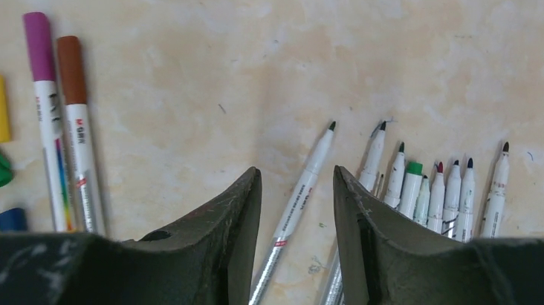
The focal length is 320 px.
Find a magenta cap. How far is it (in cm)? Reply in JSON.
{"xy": [36, 19], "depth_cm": 19.2}
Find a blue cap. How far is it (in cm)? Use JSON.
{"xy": [11, 219], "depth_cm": 18.7}
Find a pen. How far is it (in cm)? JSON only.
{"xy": [68, 44], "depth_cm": 19.3}
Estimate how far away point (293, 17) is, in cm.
21.3
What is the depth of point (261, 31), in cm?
21.1
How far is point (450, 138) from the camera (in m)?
0.22
